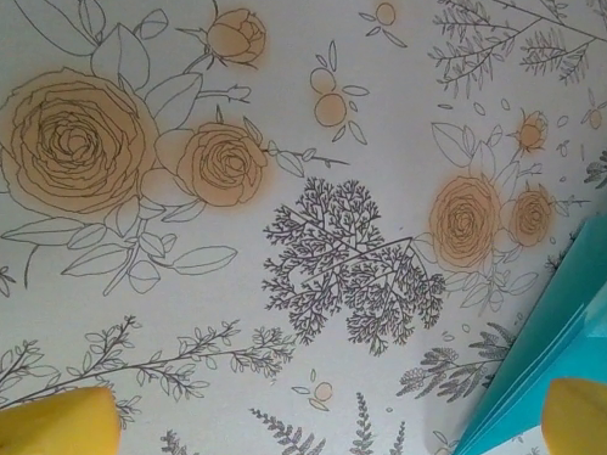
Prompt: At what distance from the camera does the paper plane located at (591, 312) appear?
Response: 0.216 meters

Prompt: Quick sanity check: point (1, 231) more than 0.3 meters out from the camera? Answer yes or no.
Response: no

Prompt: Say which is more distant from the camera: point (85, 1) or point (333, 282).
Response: point (333, 282)

